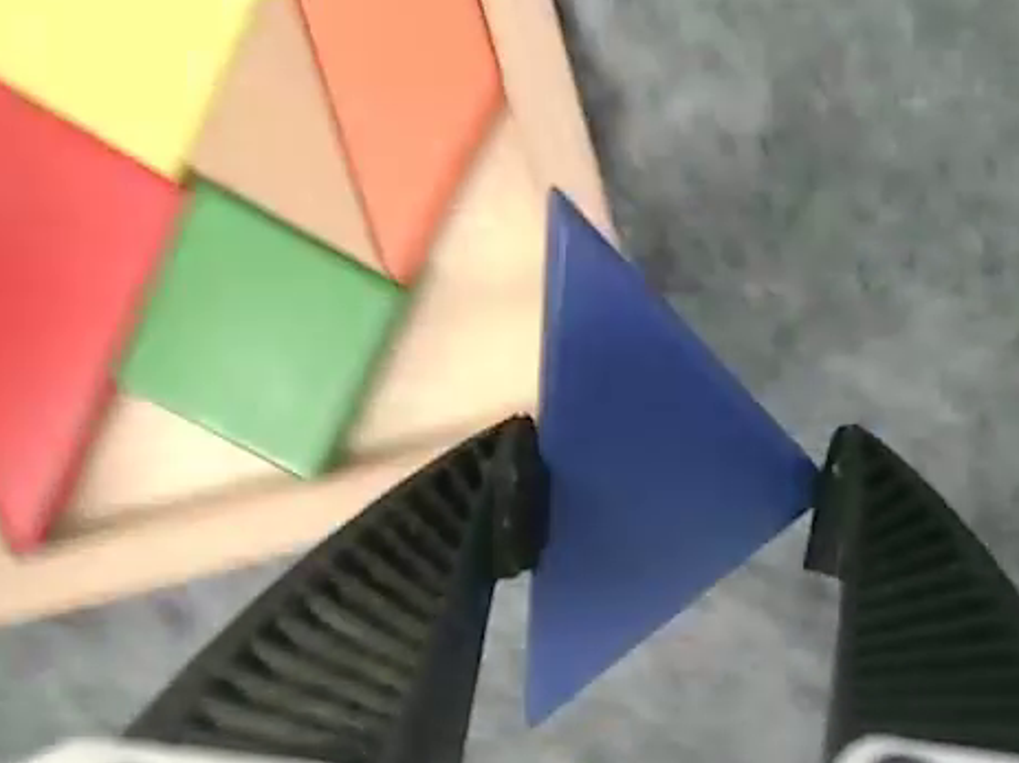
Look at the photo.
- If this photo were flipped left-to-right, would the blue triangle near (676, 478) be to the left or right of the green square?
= left
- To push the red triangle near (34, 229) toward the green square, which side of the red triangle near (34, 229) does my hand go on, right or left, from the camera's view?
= left
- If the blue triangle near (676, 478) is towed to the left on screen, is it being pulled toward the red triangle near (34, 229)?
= yes
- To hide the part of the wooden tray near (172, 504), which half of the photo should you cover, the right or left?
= left
